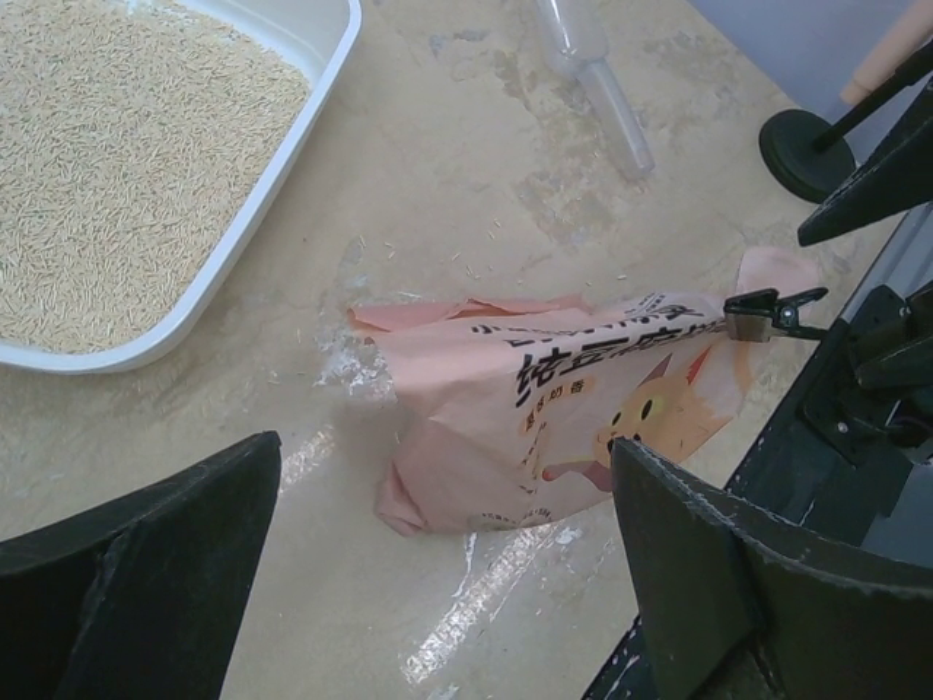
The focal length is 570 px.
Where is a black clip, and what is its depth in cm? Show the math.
Pixel: (760, 317)
Opposite edges: (775, 290), (777, 335)
Apparent span = sqrt((777 - 775)**2 + (335 - 290)**2) = 45 px
True span ~ 2.1 cm
Distance = focal length * true span / apparent span = 570 * 2.1 / 45 = 26.6 cm
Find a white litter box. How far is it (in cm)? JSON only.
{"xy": [312, 32], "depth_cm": 45.4}
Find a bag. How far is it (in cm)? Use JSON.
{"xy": [522, 390], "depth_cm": 23.7}
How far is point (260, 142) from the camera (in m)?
0.430
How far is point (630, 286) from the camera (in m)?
0.490
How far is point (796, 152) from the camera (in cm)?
59.5
